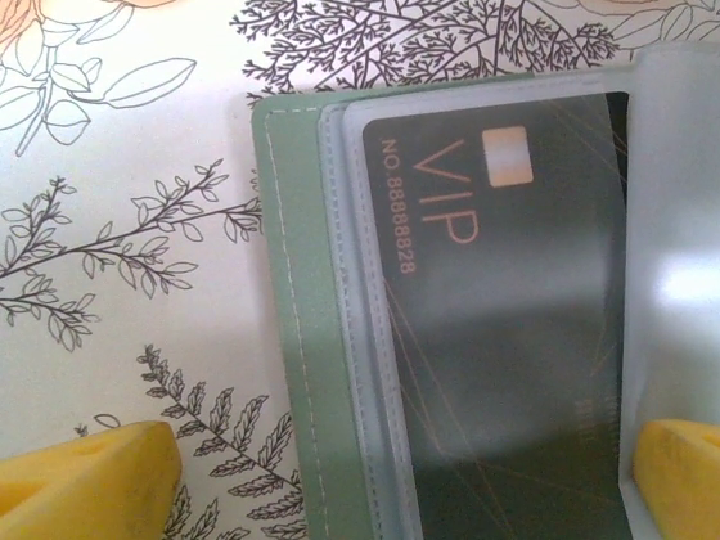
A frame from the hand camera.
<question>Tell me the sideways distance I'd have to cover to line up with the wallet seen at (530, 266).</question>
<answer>Right 0.8 in</answer>
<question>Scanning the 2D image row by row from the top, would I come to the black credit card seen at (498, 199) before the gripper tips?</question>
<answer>Yes</answer>
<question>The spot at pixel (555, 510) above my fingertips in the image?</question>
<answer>No</answer>
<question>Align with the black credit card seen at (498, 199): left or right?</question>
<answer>Right</answer>
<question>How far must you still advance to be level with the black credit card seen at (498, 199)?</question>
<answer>Roughly 0.8 in</answer>
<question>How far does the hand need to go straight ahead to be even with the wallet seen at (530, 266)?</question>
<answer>Roughly 0.5 in</answer>
